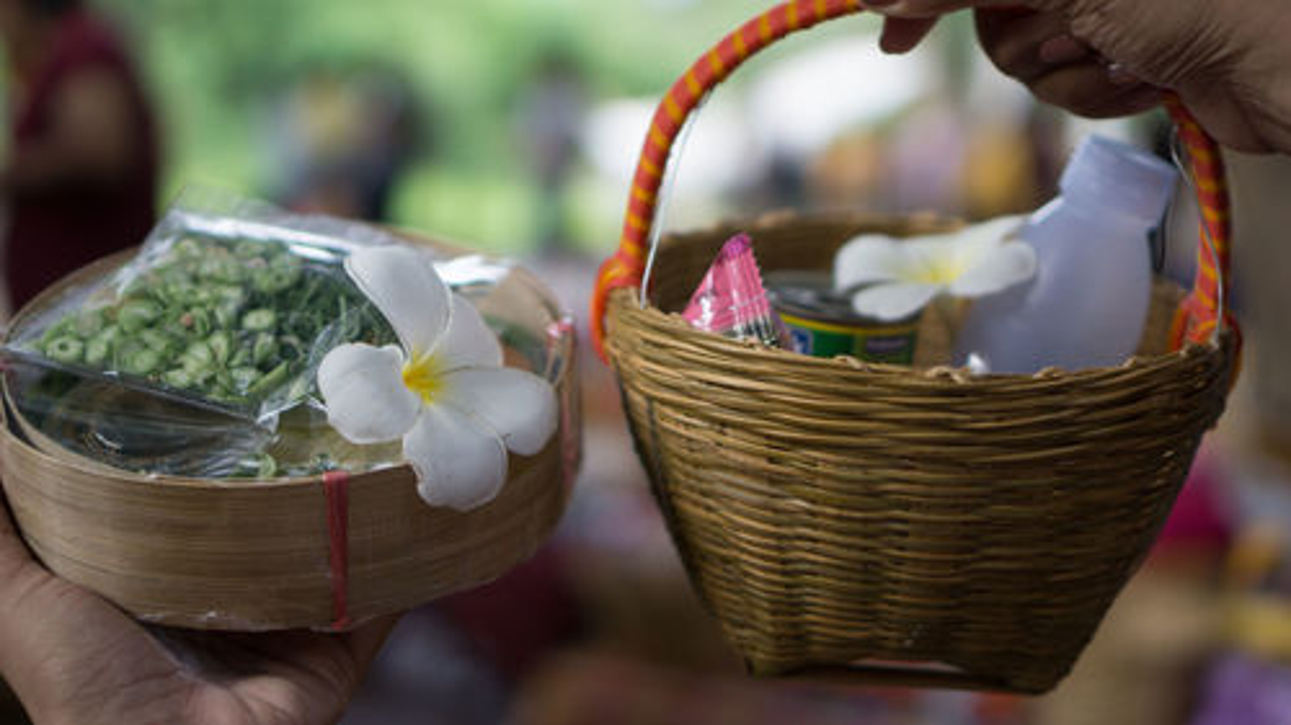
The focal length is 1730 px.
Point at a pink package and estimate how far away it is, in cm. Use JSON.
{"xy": [734, 297], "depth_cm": 55.0}
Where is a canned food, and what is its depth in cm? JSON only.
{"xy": [835, 321], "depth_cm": 58.8}
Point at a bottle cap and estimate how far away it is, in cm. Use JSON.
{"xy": [1119, 179], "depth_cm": 58.7}
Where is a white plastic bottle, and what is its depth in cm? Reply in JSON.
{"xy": [1080, 269], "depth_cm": 59.9}
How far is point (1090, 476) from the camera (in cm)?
51.4
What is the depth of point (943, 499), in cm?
51.0
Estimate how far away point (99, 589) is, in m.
0.524
